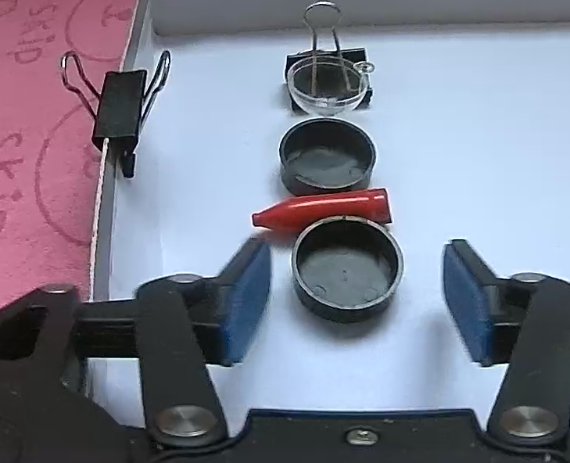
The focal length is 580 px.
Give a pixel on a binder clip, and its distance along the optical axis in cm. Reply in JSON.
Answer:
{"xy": [321, 56], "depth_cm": 22.9}

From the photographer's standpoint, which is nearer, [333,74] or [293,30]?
[333,74]

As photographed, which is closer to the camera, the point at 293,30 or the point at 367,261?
the point at 367,261

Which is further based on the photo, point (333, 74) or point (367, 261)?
point (333, 74)

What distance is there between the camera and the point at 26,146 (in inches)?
8.88

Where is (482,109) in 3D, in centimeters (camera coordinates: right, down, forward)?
(8.4, -5.1, 23.5)

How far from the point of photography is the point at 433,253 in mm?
193

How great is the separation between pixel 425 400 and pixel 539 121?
137 mm

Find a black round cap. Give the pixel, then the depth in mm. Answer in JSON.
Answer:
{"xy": [346, 269], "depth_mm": 183}

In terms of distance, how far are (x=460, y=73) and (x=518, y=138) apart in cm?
4.5

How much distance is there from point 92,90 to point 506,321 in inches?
8.03

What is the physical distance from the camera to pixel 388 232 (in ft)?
0.60

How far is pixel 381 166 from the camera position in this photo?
0.709 feet

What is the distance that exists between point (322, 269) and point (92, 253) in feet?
0.23

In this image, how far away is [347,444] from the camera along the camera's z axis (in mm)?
64

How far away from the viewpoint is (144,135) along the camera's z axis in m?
0.22

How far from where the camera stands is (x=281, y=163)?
0.661ft

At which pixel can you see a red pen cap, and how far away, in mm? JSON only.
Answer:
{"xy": [325, 213], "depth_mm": 189}

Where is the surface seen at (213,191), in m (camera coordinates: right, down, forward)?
(-0.026, -0.014, 0.206)

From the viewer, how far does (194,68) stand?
0.25m
